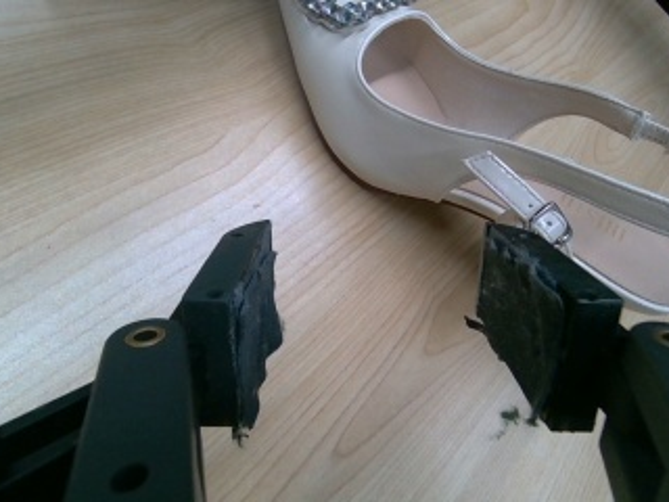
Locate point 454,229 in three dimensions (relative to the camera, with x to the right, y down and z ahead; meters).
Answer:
(0.061, -0.011, 0.231)

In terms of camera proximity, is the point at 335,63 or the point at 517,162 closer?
the point at 517,162

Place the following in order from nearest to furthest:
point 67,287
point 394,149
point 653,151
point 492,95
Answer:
point 67,287, point 394,149, point 492,95, point 653,151

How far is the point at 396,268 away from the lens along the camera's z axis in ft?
0.681

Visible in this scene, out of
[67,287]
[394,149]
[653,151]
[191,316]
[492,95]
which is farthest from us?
[653,151]

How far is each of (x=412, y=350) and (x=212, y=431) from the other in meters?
0.088

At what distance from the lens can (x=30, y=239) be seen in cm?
15.3

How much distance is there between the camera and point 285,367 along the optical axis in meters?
0.171

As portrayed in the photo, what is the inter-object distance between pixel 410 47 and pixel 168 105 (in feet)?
0.407

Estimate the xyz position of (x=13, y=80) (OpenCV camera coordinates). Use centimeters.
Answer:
(-12.3, -6.5, 17.2)

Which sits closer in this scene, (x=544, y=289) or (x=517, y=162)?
(x=544, y=289)

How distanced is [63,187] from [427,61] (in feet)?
0.584

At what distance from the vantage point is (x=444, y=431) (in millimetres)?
187

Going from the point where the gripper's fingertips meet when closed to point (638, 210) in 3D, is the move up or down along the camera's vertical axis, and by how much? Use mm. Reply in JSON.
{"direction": "up", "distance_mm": 20}

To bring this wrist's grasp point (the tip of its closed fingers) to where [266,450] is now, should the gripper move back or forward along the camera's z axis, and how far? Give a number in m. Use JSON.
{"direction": "forward", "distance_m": 0.044}

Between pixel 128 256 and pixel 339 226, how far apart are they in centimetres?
8.8

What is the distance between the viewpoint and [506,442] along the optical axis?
7.74 inches

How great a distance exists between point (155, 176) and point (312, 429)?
0.376ft

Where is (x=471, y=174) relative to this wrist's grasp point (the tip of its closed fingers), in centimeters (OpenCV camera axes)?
(4.2, -3.6, 5.6)

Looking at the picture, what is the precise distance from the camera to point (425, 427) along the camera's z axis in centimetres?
18.4

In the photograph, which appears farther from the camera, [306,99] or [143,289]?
[306,99]

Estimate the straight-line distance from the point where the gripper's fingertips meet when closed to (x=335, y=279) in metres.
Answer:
0.081

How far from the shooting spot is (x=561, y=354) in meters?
0.075

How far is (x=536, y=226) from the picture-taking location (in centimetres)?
15.2

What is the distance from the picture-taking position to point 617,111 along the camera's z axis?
0.560ft

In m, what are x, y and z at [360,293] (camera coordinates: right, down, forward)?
(0.011, 0.018, 0.196)
